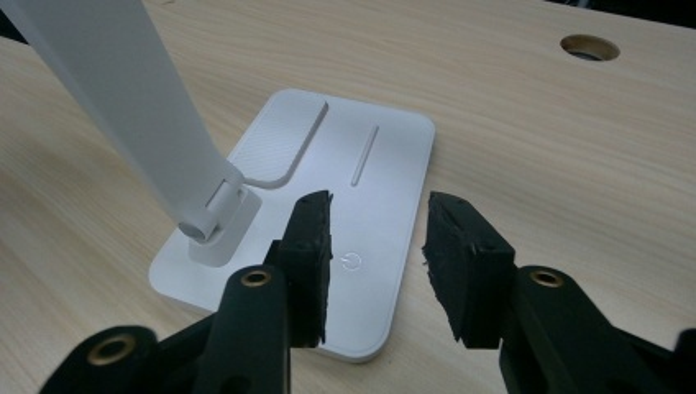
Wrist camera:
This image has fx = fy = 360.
Which one is closer up, the spot at pixel (519, 294) or the spot at pixel (219, 166)?
=> the spot at pixel (519, 294)
I need to know: is the power button at (352, 261) over 300 mm from the camera? Yes or no?
=> no
What's the depth of the spot at pixel (220, 230) in this frame?
=> around 178 mm
what is distance of the spot at pixel (69, 156) to the camera
=> around 254 mm
The spot at pixel (204, 196) and the spot at pixel (18, 214): which of them is farther from the lens?
=> the spot at pixel (18, 214)
Estimate the distance from the camera to the spot at pixel (550, 143).
=> around 248 mm
